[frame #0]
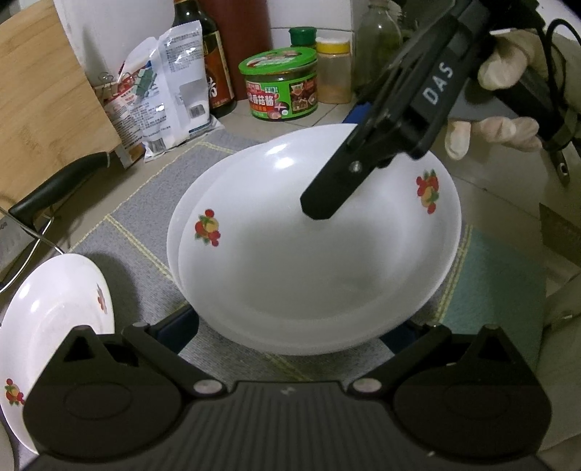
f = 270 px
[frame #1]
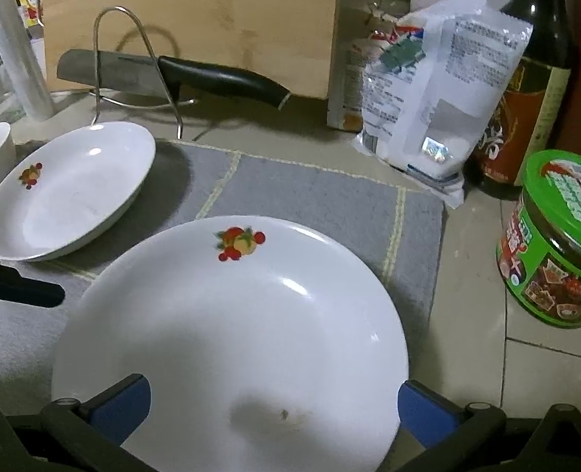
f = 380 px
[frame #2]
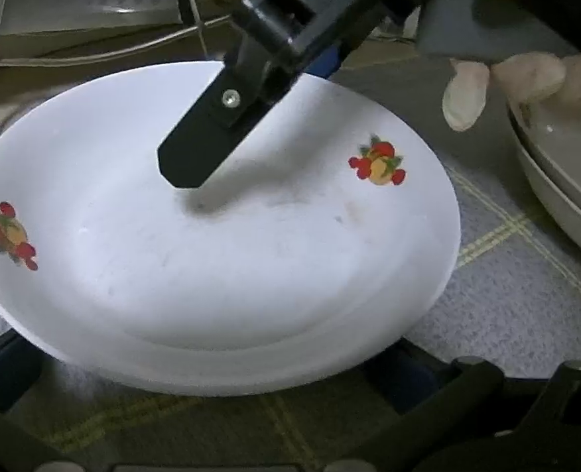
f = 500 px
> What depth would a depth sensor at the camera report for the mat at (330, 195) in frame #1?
Depth: 30.4 cm.
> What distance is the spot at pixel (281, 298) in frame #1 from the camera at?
23.2 cm.
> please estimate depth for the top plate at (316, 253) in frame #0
About 18.3 cm from the camera.
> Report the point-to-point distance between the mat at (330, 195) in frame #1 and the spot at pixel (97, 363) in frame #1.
My estimate is 20.8 cm.
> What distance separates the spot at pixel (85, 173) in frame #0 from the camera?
It's about 22.2 cm away.
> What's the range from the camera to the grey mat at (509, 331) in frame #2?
Close to 18.0 cm.
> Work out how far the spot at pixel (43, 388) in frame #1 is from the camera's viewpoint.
Somewhere near 20.2 cm.
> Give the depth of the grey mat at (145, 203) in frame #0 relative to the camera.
About 26.3 cm.
